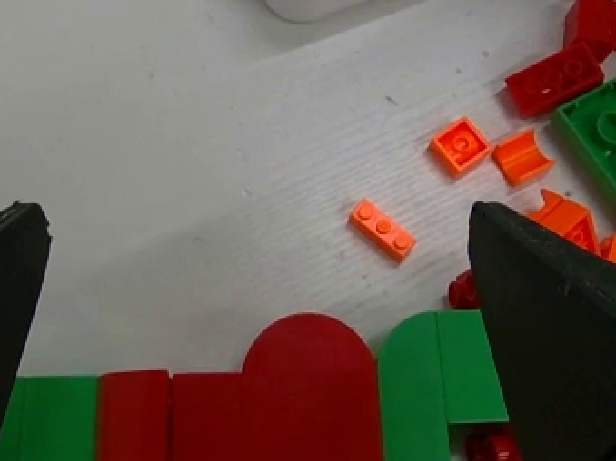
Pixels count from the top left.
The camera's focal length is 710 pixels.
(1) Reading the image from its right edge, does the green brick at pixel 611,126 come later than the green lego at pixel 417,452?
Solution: no
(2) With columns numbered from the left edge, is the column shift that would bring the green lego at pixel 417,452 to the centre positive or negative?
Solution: negative
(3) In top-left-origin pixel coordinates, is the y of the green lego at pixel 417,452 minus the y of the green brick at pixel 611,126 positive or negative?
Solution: positive
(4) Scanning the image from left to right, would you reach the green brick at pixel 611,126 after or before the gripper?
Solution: after
